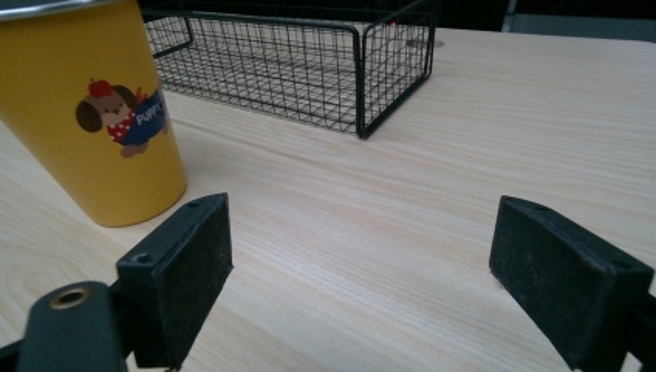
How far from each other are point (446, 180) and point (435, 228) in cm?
4.4

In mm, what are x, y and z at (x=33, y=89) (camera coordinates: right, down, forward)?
(-119, -39, 135)

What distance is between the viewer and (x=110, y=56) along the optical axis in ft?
0.475

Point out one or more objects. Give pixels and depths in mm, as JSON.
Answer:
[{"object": "cup", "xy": [93, 117], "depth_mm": 151}]

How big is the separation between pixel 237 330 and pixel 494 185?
161mm

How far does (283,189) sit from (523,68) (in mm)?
287

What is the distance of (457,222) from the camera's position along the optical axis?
177 mm

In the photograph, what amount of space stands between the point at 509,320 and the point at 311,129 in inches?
7.42

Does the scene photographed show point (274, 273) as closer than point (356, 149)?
Yes

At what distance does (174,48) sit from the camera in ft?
1.583

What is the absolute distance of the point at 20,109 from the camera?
14.0 centimetres

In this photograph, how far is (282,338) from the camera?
5.22 inches

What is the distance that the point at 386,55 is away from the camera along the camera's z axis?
40.6 cm

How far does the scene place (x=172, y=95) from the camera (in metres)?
0.350

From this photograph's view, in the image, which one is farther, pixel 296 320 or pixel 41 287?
pixel 41 287

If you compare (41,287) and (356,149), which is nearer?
(41,287)

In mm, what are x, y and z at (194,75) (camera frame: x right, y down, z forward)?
(-156, -129, 392)

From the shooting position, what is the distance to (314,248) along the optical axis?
16.9cm
